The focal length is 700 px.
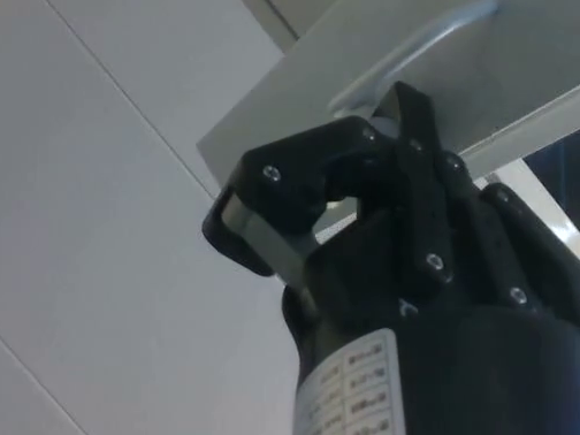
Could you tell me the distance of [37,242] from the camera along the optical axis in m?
1.151

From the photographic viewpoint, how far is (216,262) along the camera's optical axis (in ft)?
3.922

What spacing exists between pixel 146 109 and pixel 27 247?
0.295 meters

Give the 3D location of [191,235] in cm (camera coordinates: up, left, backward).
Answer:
(-3.0, 16.6, -118.8)

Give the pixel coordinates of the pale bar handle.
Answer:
[421,40]

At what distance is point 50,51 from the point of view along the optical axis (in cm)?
115.2

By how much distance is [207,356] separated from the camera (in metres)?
1.192

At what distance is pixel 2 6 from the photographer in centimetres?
113.9

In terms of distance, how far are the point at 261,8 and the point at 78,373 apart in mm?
875

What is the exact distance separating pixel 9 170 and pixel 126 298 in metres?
0.276

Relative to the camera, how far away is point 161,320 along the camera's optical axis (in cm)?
118.0

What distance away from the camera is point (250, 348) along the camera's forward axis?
1204 mm

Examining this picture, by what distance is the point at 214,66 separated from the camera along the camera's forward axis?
119.1 centimetres

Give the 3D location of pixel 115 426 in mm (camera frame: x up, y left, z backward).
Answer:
(-343, 286, -1167)

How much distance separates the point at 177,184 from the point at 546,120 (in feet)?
2.901
